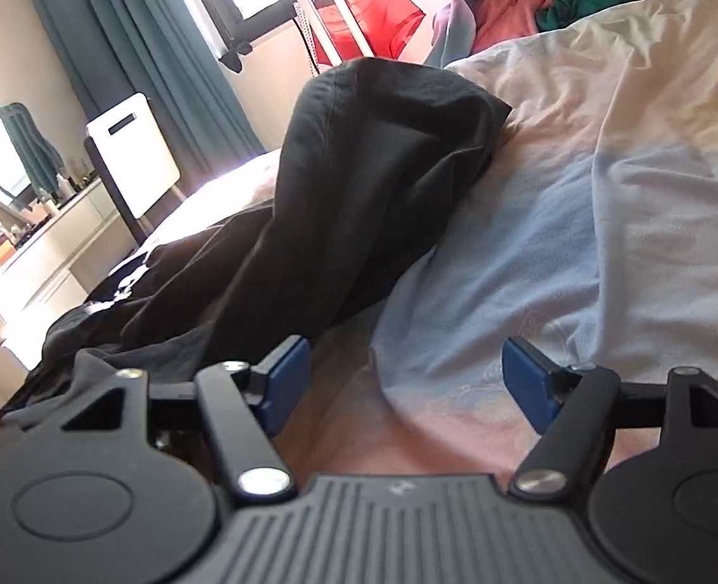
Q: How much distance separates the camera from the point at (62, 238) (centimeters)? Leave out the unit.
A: 137.0
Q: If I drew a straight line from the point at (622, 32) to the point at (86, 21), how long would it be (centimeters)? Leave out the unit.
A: 220.3
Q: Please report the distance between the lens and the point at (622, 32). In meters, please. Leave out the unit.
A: 0.506
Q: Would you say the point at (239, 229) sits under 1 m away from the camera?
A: yes
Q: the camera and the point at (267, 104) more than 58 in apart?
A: yes
